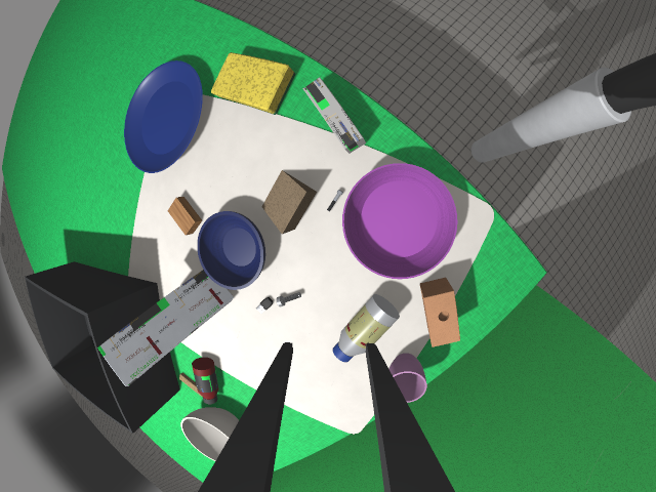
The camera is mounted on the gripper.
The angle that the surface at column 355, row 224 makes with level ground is 56°.
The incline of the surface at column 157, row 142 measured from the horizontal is 0°.
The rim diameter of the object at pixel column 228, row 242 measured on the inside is 10.3 cm.
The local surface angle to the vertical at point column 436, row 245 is 34°.
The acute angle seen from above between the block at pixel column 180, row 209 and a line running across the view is 46°.
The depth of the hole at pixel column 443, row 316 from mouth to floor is 0.8 cm.
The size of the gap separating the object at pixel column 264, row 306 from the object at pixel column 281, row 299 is 1.1 cm.
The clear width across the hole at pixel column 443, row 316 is 1.3 cm.
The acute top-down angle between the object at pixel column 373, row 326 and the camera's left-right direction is 54°.
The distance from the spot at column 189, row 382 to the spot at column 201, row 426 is 11.9 cm.
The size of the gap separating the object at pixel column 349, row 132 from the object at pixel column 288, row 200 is 6.6 cm.
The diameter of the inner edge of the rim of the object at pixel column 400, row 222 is 13.0 cm.
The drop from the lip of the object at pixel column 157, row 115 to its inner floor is 1.9 cm.
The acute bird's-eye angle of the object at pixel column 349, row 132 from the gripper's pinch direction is 57°.
